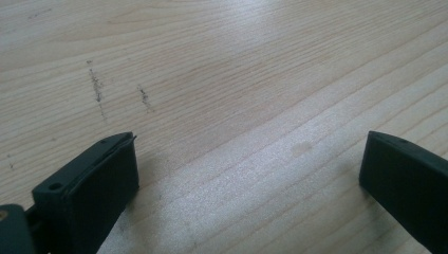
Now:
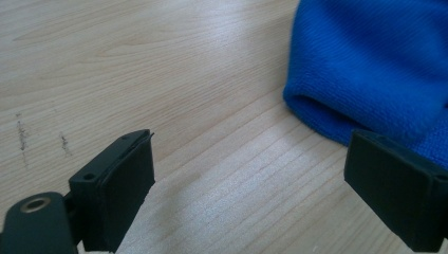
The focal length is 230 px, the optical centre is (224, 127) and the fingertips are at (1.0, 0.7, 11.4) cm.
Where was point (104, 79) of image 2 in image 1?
[181, 28]
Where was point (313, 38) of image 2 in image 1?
out of view
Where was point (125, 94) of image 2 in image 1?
[207, 46]
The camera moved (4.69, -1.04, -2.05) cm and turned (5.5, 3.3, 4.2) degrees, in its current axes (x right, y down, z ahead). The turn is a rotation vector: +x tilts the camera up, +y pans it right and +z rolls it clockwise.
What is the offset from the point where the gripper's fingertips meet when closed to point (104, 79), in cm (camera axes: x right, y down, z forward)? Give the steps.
Match in image 1: (181, 28)
Lens distortion: small
Without the rotation = (181, 28) rotated by (-5.5, -3.3, -4.2) degrees = (163, 56)
Shift in x = 163 - 104 = 59 px
Pixels from centre = 163 - 224 = -61 px
Depth = (focal length * move right - pixels from centre * move ahead) / shift = (230 * 4.69 - (-61) * (-2.05)) / 59 = (1078.7 - 125.05) / 59 = 953.65 / 59 = 16.2 cm
Right of the camera = (x - centre x) * depth / focal length = (104 - 224) * 16.2 / 230 = -8.5 cm
Down from the camera = (y - centre y) * depth / focal length = (79 - 127) * 16.2 / 230 = -3.4 cm
From the fingertips = (right, down, depth) - fingertips = (-8.5, -3.4, 16.2) - (1.0, 0.7, 11.4) = (-9.5, -4.1, 4.8) cm
Between the fingers? no
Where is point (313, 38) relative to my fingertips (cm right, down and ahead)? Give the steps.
Match in image 1: out of view, so can't triangulate
Depth by eye ≈ 14.5 cm
Right of the camera = (x - centre x) * depth / focal length = (313 - 224) * 14.5 / 230 = 5.6 cm
Down from the camera = (y - centre y) * depth / focal length = (38 - 127) * 14.5 / 230 = -5.6 cm
From the fingertips = (right, down, depth) - fingertips = (5.6, -5.6, 14.5) - (1.0, 0.7, 11.4) = (4.6, -6.3, 3.1) cm
Between the fingers? no
